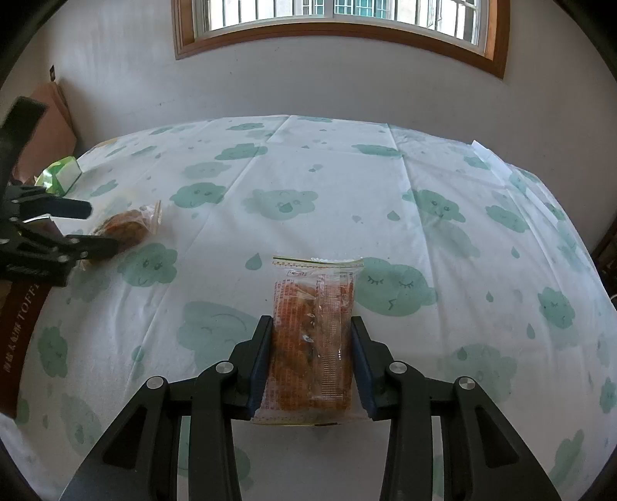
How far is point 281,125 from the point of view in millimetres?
289

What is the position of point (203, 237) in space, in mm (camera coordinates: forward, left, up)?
(150, 72, 16)

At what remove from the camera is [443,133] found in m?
0.769

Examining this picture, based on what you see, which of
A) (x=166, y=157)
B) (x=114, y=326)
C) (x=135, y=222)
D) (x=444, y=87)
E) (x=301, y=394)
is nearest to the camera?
(x=301, y=394)

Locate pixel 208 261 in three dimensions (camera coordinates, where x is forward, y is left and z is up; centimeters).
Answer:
(13.6, 6.2, -0.1)

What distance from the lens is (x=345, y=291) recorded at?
115mm

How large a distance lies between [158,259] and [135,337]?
2.28 inches

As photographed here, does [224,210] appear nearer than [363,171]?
Yes

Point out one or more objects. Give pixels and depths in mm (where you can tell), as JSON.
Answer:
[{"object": "orange snack packet", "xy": [314, 335], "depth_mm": 99}, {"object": "wood-framed window", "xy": [339, 30]}]

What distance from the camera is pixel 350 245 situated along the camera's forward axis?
14.3 centimetres

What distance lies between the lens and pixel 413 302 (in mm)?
117

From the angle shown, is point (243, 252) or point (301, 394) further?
point (243, 252)

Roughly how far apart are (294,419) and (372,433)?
33mm

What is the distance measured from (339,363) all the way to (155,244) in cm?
14.7

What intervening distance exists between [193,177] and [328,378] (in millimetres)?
216

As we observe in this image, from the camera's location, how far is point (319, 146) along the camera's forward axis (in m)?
0.237

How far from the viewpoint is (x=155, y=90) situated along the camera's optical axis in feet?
2.632

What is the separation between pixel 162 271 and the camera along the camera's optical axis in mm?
132
